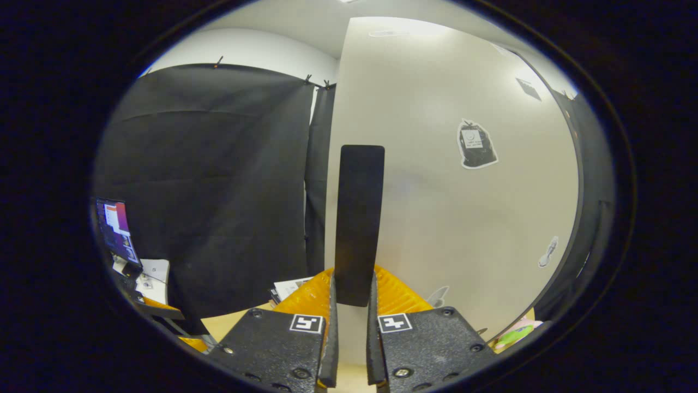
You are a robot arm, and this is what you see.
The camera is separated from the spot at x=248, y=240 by 664 millimeters.
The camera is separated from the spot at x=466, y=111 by 128 millimeters.
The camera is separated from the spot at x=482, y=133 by 123 millimeters.
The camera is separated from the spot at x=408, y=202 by 157 millimeters.
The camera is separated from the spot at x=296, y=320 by 61 millimeters.
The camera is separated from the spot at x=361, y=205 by 115 millimeters.
